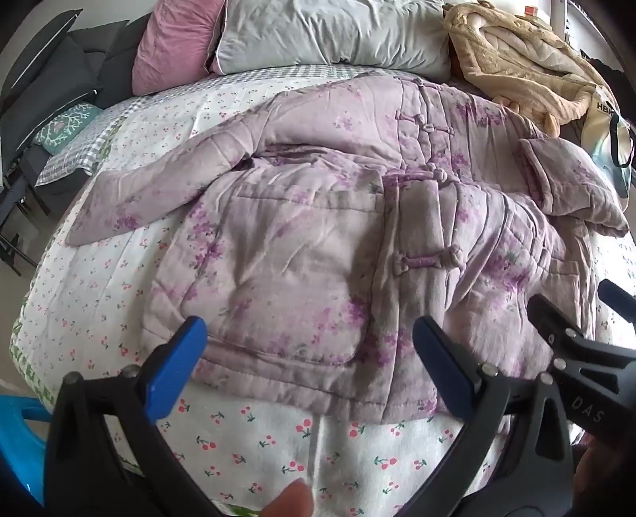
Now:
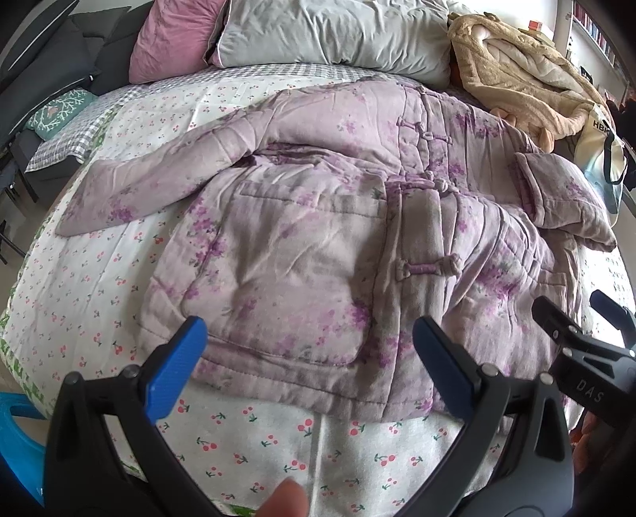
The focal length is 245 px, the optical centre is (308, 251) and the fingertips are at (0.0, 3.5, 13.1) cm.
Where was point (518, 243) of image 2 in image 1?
[526, 232]
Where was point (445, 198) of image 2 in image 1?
[445, 188]
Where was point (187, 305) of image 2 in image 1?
[186, 306]
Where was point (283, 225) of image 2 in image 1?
[278, 224]
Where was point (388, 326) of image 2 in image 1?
[387, 323]
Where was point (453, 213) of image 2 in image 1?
[453, 203]
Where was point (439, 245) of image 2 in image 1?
[438, 237]
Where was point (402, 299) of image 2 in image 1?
[400, 295]
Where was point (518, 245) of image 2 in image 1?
[525, 234]
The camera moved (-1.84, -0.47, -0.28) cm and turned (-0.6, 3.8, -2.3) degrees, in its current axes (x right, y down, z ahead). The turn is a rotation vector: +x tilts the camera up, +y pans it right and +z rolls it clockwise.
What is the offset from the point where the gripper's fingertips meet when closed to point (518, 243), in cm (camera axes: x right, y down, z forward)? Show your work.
Match in image 1: (526, 232)
Lens distortion: noticeable, but triangulation still works here
Without the rotation = (526, 232) rotated by (0.6, -3.8, 2.3) degrees = (499, 238)
Disparity in x = 499 − 518 = -19 px
Pixels from centre = 499 − 308 = 191 px
Depth = (focal length × move right − pixels from centre × move ahead) / disparity = (245 × (-1.84) − 191 × (-0.28)) / (-19) = (-450.8 − (-53.48)) / (-19) = -397.32 / (-19) = 20.9 cm
Right of the camera ≈ 24.8 cm
Down from the camera ≈ -0.9 cm
From the fingertips = (right, down, depth) − fingertips = (24.8, -0.9, 20.9) − (0.0, 3.5, 13.1) = (24.8, -4.4, 7.8) cm
Would closing now pinch that exact spot? no
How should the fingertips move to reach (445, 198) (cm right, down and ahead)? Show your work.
Match in image 1: (445, 188)
Lens distortion: noticeable, but triangulation still works here
Without the rotation = (445, 188) rotated by (0.6, -3.8, 2.3) degrees = (427, 193)
Disparity in x = 427 − 445 = -18 px
Pixels from centre = 427 − 308 = 119 px
Depth = (focal length × move right − pixels from centre × move ahead) / disparity = (245 × (-1.84) − 119 × (-0.28)) / (-18) = (-450.8 − (-33.32)) / (-18) = -417.48 / (-18) = 23.2 cm
Right of the camera ≈ 14.9 cm
Down from the camera ≈ -5.7 cm
From the fingertips = (right, down, depth) − fingertips = (14.9, -5.7, 23.2) − (0.0, 3.5, 13.1) = (14.9, -9.2, 10.1) cm
Would closing now pinch that exact spot? no
